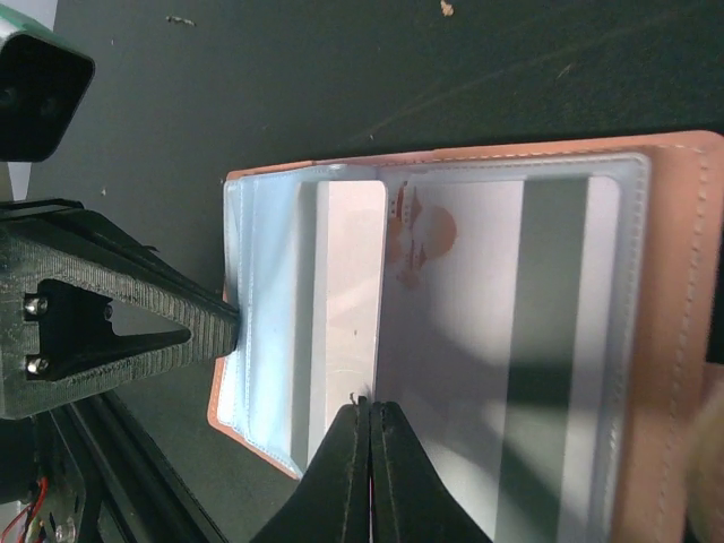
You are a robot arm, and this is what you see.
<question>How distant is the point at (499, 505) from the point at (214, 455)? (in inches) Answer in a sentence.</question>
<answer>In the real scene, the point at (214, 455) and the point at (499, 505) are separated by 5.1 inches, point to point.</answer>
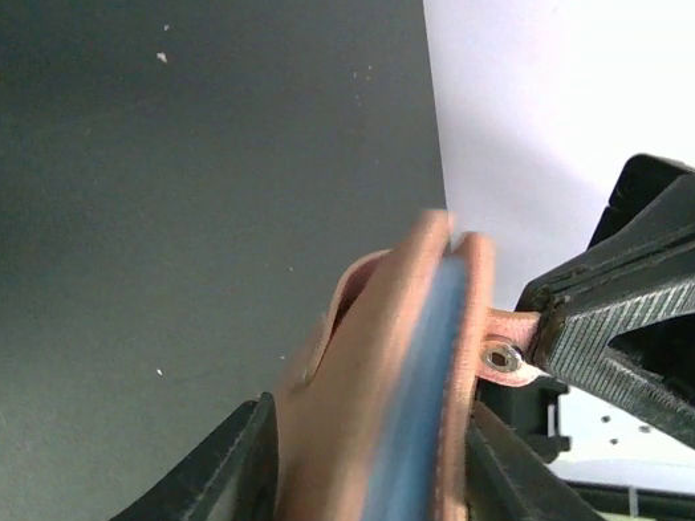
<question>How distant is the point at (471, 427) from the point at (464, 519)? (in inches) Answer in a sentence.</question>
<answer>In the real scene, the point at (464, 519) and the point at (471, 427) are separated by 0.6 inches, point to point.</answer>
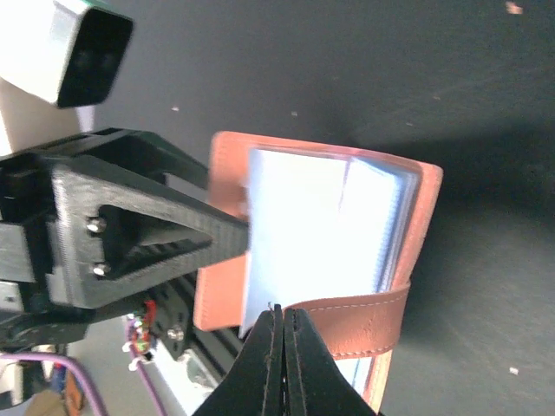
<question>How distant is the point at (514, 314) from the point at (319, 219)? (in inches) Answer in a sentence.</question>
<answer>In the real scene, the point at (319, 219) and the point at (514, 314) are separated by 3.5 inches, point to point.</answer>
